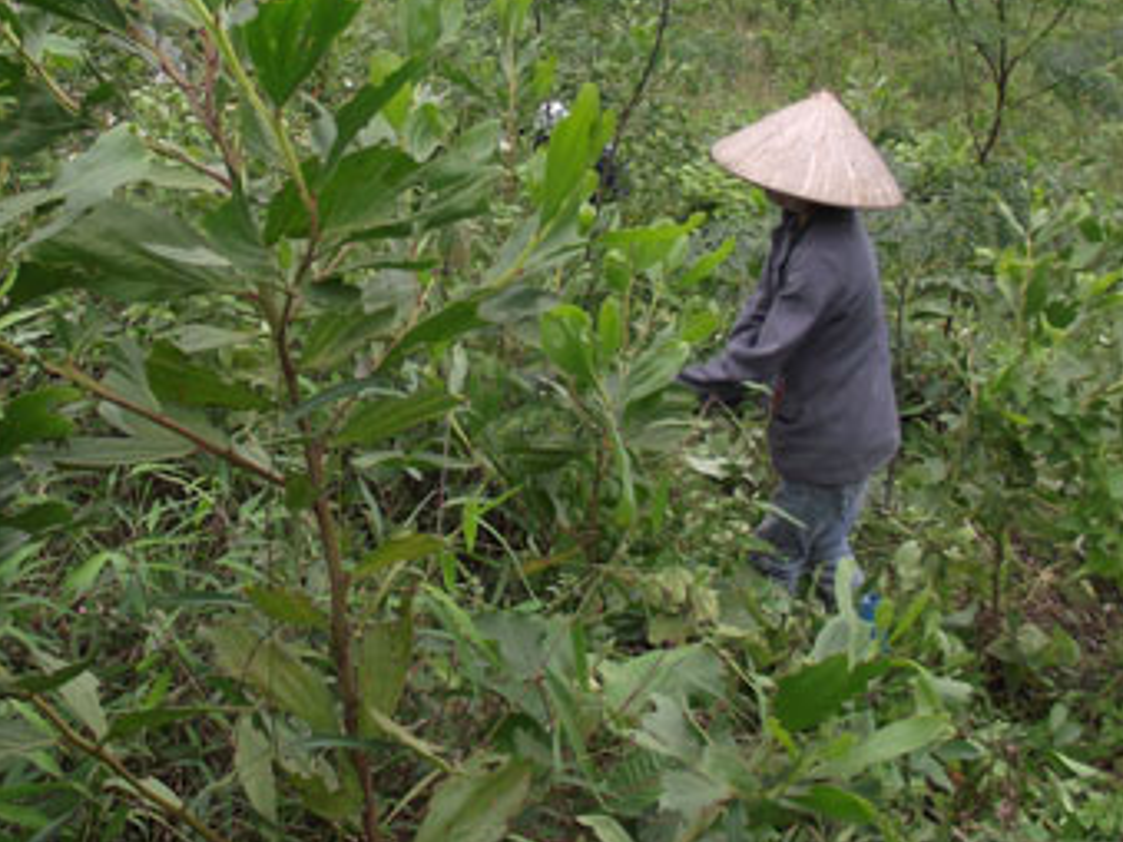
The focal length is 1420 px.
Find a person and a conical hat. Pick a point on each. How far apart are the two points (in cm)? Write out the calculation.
Person: at (813, 333), depth ≈ 317.0 cm
Conical hat: at (813, 157), depth ≈ 313.2 cm
Difference in the image plane ≈ 39.1 cm
Depth difference = 317.0 - 313.2 = 3.8 cm
Straight-line distance = √(difference in the image plane² + depth difference²) = √(39.1² + 3.8²) = 39.3 cm
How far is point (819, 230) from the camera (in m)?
3.172
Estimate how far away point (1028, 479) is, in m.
2.675
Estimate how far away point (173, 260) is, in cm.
130.7
